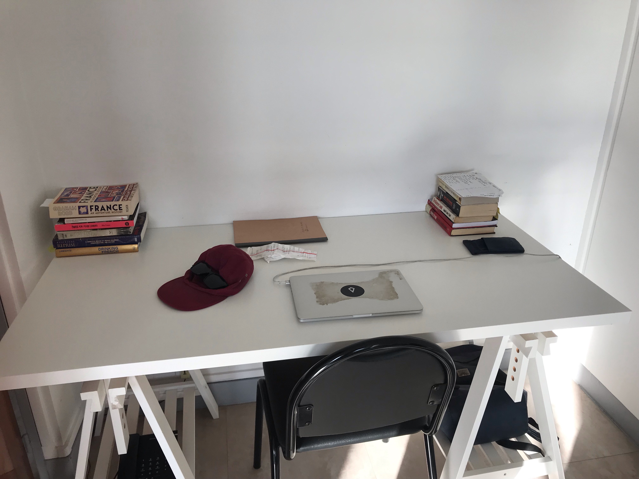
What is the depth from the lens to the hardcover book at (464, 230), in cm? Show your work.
Edge pixels: (425, 210), (494, 231)
True size across the view ≈ 25.5 cm
Apparent size = √((494 - 425)² + (231 - 210)²) = 72 px
Focal length ≈ 460 px
Distance = focal length · true size / apparent size = 460 · 25.5 / 72 = 162.9 cm
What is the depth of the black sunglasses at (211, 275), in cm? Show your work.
Edge pixels: (196, 262), (222, 288)
True size across the view ≈ 9.9 cm
Apparent size = √((222 - 196)² + (288 - 262)²) = 37 px
Distance = focal length · true size / apparent size = 460 · 9.9 / 37 = 123.1 cm
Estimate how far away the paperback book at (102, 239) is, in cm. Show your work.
Edge pixels: (52, 246), (147, 222)
True size across the view ≈ 30.5 cm
Apparent size = √((147 - 52)² + (246 - 222)²) = 98 px
Distance = focal length · true size / apparent size = 460 · 30.5 / 98 = 143.2 cm
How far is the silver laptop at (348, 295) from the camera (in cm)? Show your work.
Edge pixels: (293, 300), (412, 290)
True size across the view ≈ 31.9 cm
Apparent size = √((412 - 293)² + (300 - 290)²) = 119 px
Distance = focal length · true size / apparent size = 460 · 31.9 / 119 = 123.3 cm
